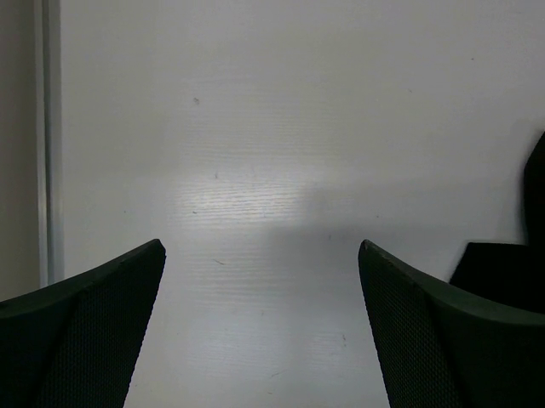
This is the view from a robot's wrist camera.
1. Farther one, the surface at column 40, row 334 or the surface at column 238, row 232?
[1] the surface at column 40, row 334 [2] the surface at column 238, row 232
[2] the surface at column 238, row 232
2. How far from the camera would you say the surface at column 42, row 151 is?
[1] 0.37 metres [2] 0.21 metres [3] 0.66 metres [4] 0.12 metres
[1] 0.37 metres
3. Checking: how far is the surface at column 467, row 170 from my camera right now?
[1] 0.32 metres [2] 0.16 metres [3] 0.23 metres
[1] 0.32 metres
4. How far is the surface at column 81, row 142 from the surface at column 40, row 334?
[1] 0.68 metres [2] 1.34 metres [3] 0.34 metres
[3] 0.34 metres
